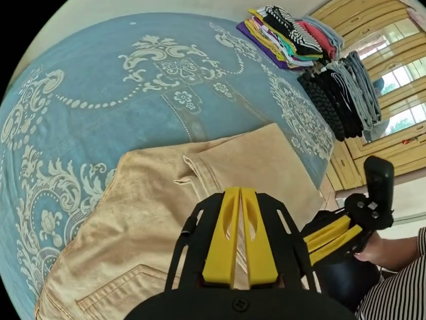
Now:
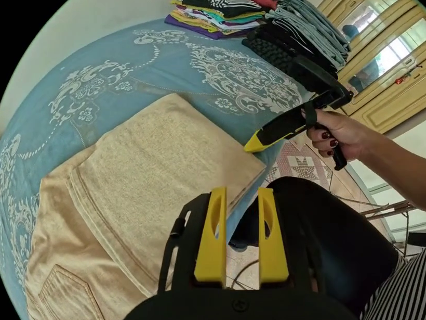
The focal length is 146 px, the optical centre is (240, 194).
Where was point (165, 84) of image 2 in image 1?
[258, 107]
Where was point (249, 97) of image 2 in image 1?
[308, 141]
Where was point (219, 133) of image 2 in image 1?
[302, 172]
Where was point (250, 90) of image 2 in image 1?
[308, 134]
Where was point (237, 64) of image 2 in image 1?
[298, 104]
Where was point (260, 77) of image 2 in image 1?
[312, 122]
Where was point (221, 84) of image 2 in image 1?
[292, 122]
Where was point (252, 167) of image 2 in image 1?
[315, 201]
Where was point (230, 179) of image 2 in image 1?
[306, 207]
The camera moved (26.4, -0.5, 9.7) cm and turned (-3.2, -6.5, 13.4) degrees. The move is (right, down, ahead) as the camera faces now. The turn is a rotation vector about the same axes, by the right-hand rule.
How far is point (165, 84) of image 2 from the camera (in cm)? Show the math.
Match in image 1: (258, 107)
Lens distortion: too large to triangulate
Estimated depth: about 33.1 cm
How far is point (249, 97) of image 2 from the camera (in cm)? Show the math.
Match in image 1: (308, 141)
Lens distortion: too large to triangulate
Estimated depth: about 42.9 cm
